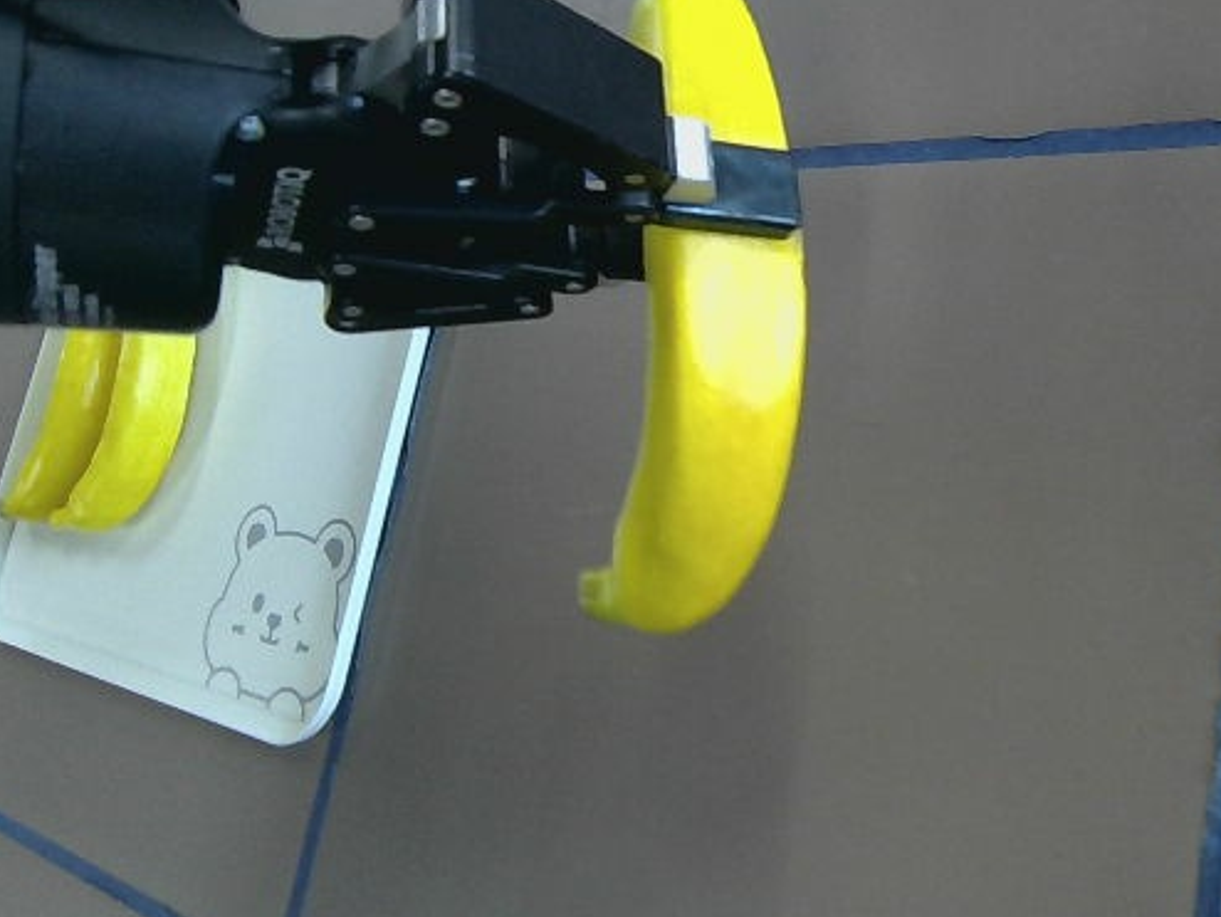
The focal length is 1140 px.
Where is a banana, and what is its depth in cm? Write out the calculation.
Pixel: (55, 465)
Edge pixels: (42, 418), (99, 436)
Size in the image = √((99 - 42)² + (436 - 418)²) = 60 px
Physical size ≈ 3.5 cm
Depth = focal length × physical size / size in the image = 1140 × 3.5 / 60 = 66.5 cm
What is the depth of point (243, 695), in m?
0.591
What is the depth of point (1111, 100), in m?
0.426
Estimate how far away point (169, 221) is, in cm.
21.7
